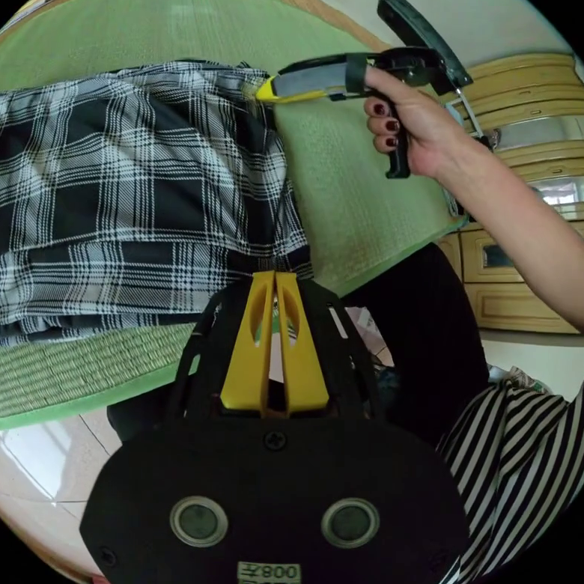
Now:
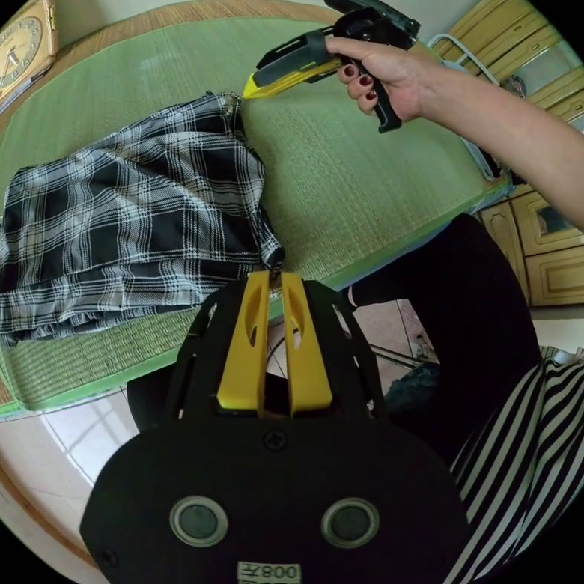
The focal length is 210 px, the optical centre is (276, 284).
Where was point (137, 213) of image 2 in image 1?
[132, 171]
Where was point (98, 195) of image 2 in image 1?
[80, 140]
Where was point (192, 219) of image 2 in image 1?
[213, 194]
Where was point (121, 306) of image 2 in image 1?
[102, 307]
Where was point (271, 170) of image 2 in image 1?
[290, 159]
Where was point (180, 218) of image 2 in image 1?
[198, 190]
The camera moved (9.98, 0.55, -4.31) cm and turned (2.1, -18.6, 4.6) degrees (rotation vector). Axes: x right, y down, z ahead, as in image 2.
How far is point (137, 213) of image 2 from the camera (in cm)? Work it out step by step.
Match in image 1: (132, 171)
Lens distortion: too large to triangulate
Depth ~ 23.3 cm
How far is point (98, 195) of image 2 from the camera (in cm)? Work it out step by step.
Match in image 1: (80, 140)
Lens distortion: too large to triangulate
Depth ~ 22.3 cm
